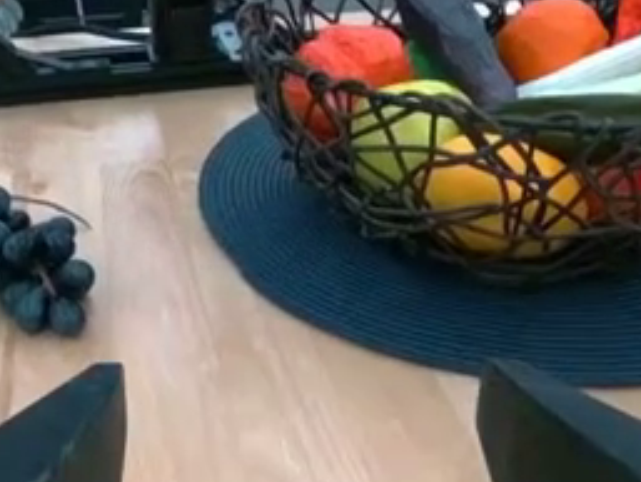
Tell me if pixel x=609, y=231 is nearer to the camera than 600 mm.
yes
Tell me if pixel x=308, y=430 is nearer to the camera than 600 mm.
yes
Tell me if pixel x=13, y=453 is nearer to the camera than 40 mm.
no
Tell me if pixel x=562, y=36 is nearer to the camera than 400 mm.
no
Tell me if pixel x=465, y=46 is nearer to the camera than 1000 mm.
yes
